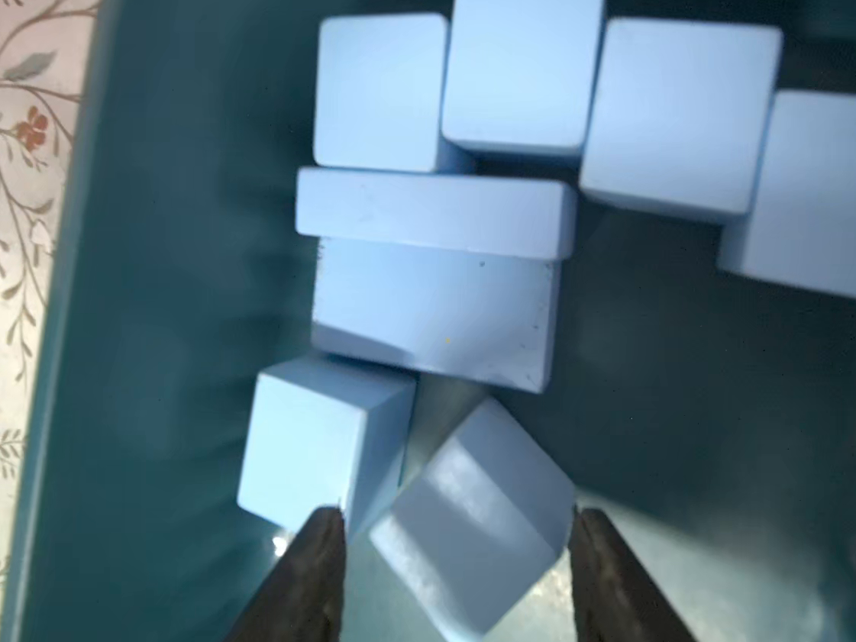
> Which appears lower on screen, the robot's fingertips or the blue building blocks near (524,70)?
The robot's fingertips
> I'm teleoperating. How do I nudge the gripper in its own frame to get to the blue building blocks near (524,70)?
1.2cm right, 7.2cm up, 4.1cm forward
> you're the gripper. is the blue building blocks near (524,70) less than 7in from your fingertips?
Yes
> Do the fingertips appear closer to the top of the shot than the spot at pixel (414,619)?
Yes
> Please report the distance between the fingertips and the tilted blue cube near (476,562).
0.8cm
